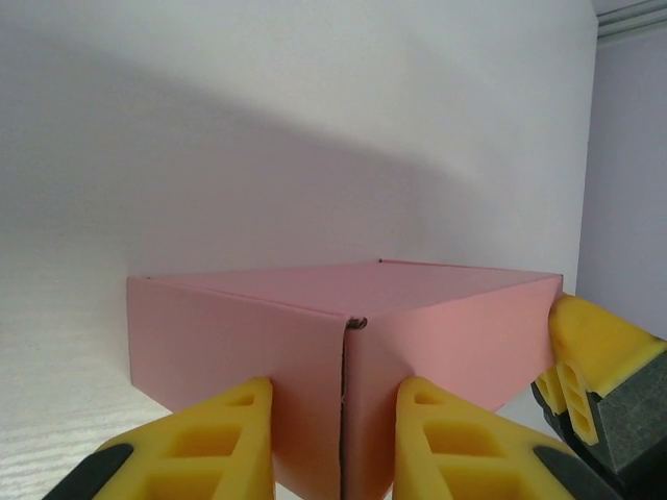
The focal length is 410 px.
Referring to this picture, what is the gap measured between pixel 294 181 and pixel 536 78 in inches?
14.38

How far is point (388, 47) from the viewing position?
0.773 feet

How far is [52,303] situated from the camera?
0.123 m

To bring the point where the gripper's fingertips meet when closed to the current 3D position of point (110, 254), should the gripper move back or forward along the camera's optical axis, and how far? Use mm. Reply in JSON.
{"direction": "forward", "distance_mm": 41}

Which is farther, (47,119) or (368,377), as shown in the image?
(47,119)

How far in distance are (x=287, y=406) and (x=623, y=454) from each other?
0.541 feet

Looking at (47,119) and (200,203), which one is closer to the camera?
(47,119)

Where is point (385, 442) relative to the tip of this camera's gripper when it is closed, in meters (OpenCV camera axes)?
(0.009, 0.005, -0.009)

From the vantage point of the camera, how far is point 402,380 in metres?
0.091

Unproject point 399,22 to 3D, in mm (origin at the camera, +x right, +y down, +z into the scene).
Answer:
(41, -136, 242)

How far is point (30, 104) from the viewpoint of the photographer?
115mm

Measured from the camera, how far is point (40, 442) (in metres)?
0.123

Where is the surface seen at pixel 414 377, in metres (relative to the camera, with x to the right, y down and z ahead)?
(0.019, 0.028, 0.090)

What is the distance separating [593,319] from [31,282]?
0.203 m

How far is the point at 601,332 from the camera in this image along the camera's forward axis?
164 millimetres

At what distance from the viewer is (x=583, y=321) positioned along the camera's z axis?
0.556ft

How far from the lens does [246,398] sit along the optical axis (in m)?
0.081

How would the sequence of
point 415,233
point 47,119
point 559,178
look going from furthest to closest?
point 559,178, point 415,233, point 47,119

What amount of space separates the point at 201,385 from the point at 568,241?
599 millimetres

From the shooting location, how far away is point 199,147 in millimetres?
154

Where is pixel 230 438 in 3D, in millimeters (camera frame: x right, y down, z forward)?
(-17, 32, 70)

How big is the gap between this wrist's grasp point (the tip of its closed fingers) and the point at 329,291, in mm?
32

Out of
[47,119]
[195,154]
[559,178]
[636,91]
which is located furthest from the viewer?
[636,91]

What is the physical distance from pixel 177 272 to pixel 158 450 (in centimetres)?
9.7

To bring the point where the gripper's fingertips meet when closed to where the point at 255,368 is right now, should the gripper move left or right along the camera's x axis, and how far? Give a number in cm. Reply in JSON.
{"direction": "left", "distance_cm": 2.0}

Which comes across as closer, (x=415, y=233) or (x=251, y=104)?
(x=251, y=104)

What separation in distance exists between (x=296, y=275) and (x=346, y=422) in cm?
8.3
